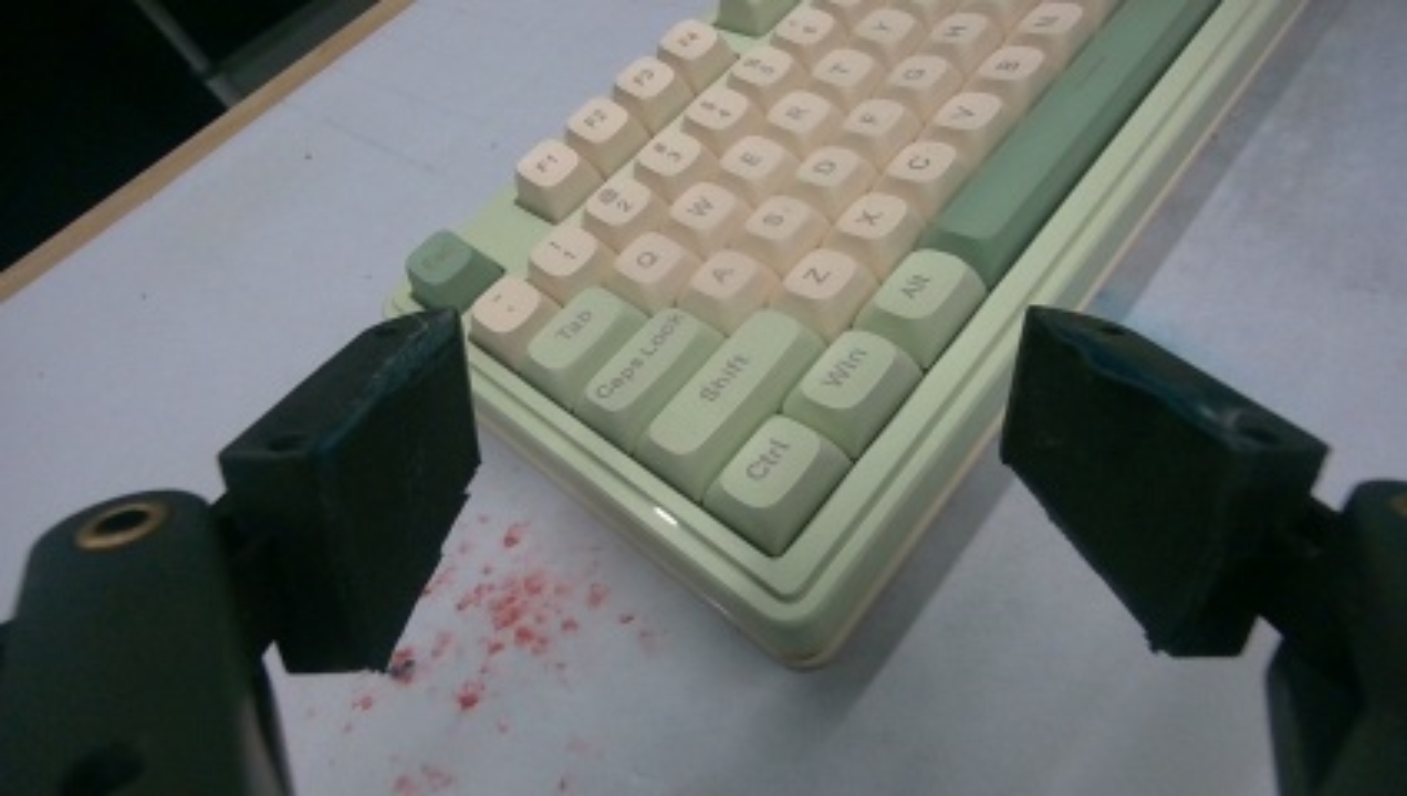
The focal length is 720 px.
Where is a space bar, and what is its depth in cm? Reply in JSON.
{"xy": [983, 227], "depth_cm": 14.5}
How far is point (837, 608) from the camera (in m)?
0.125
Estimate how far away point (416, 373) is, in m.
0.087
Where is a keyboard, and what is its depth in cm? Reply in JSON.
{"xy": [748, 270], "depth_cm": 15.5}
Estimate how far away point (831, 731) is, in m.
0.126
